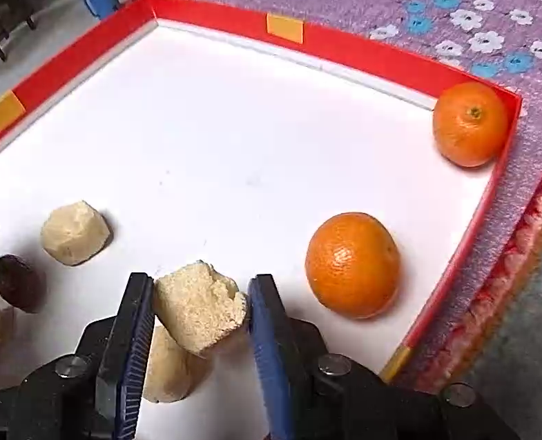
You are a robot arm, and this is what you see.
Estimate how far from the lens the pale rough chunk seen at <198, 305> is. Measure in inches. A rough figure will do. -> ~5 inches
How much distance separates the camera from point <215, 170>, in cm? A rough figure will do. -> ~19 centimetres
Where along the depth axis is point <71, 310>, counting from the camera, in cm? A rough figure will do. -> ~16 centimetres
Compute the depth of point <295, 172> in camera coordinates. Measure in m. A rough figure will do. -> ~0.18 metres
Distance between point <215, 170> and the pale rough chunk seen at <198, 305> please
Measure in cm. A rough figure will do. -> ~9 centimetres
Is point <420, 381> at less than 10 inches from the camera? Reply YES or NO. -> YES
